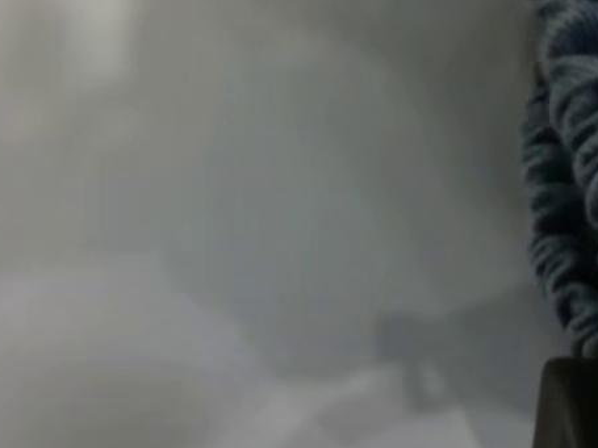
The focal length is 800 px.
> How much distance lies between the point at [443, 269] and the table at [187, 243], point to point?
6.0 centimeters
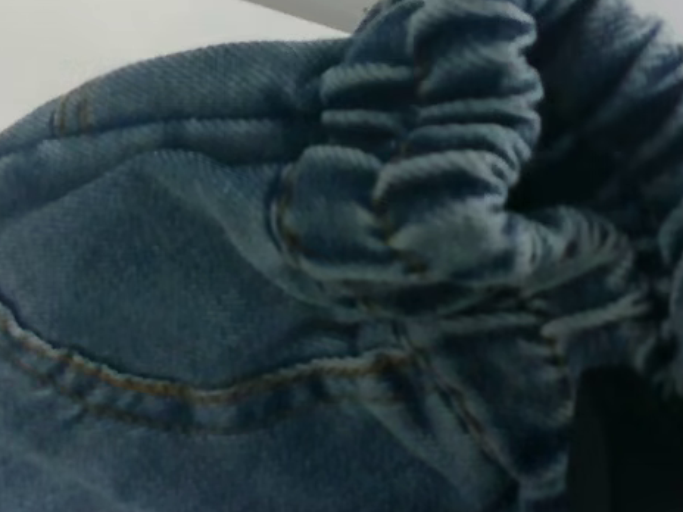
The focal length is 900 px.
> How much distance lies between the point at [117, 16] and the point at [255, 22], point to point?
8.8 centimeters
